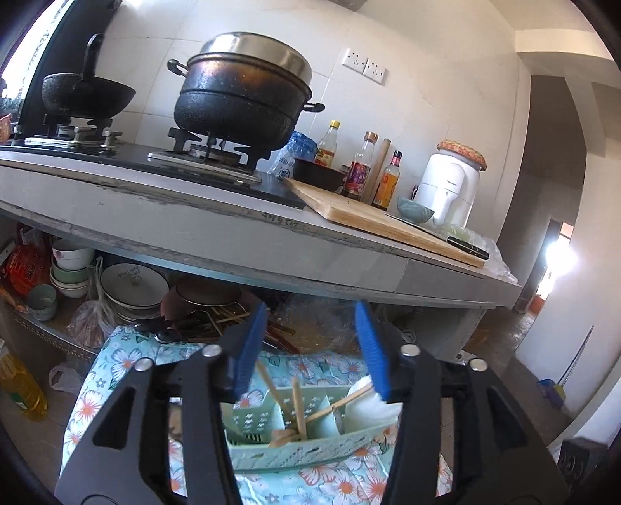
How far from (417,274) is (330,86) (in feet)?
2.332

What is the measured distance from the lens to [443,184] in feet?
2.272

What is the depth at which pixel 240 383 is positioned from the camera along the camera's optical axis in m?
0.068

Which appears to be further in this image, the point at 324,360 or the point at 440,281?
the point at 324,360

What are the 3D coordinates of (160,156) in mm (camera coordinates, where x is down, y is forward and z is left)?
(-151, 318, 254)

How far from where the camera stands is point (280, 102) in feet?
1.213

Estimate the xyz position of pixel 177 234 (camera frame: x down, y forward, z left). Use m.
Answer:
(-0.013, 0.223, 0.142)

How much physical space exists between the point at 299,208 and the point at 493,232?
4.949ft

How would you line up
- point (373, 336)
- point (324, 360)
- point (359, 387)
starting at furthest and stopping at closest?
point (324, 360), point (359, 387), point (373, 336)

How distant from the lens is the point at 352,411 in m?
0.219

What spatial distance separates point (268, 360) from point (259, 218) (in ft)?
0.954

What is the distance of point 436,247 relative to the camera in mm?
380

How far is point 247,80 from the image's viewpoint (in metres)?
0.319

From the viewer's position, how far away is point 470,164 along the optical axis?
67.6cm

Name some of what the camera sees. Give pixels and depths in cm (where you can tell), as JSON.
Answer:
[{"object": "dark wok", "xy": [87, 95]}, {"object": "wooden cutting board", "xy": [372, 217]}, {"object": "blackened lidded pot", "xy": [244, 101], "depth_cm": 33.5}, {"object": "gas stove", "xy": [202, 155]}, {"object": "grey counter", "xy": [232, 237], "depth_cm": 24.2}]

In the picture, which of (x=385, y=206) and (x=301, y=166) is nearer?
(x=301, y=166)

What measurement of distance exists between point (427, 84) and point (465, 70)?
0.349 metres

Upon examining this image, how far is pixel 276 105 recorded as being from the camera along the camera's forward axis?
368 mm
